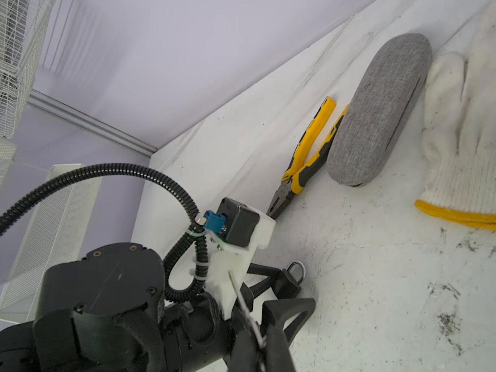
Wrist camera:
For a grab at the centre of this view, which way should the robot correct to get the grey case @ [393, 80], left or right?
right

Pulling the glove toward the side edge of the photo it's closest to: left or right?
right

